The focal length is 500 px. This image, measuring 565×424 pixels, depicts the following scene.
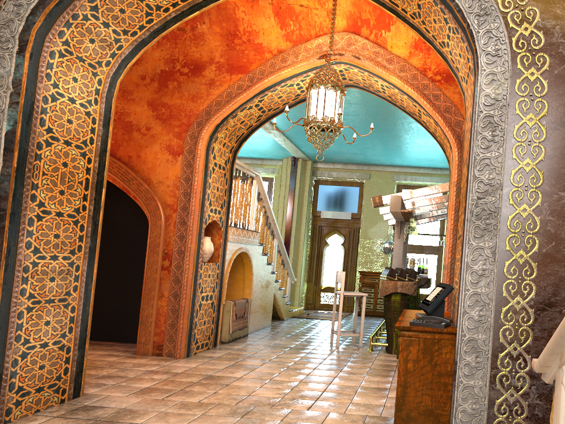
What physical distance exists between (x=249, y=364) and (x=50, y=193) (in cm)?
346

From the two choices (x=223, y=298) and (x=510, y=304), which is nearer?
(x=510, y=304)

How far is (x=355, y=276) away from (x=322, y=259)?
45.6 inches

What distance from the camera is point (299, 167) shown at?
14.9m

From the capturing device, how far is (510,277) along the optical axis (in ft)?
11.1

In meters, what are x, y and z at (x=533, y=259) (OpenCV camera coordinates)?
(1.82, 0.34, 3.36)

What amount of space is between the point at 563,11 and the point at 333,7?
3.45m

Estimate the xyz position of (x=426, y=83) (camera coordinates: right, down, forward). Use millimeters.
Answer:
(1965, -1821, 6904)

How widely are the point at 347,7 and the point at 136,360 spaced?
5499 mm

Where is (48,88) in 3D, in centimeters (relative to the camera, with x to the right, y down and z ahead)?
(-193, -103, 491)

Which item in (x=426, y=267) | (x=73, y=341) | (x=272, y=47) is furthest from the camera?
(x=426, y=267)

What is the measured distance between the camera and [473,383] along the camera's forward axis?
10.8 ft

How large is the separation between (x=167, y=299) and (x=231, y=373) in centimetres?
164

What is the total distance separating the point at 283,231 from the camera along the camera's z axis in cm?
1479

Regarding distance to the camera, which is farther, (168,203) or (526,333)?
(168,203)

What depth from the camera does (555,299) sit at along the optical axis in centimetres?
328

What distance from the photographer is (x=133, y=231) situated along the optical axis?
8.78m

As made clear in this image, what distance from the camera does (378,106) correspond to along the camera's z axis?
9.35 meters

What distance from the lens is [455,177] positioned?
6.58 meters

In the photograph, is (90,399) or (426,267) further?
(426,267)

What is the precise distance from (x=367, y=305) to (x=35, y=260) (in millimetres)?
10280

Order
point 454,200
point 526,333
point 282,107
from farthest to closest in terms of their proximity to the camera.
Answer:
point 282,107 → point 454,200 → point 526,333

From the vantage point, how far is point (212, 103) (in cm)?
774
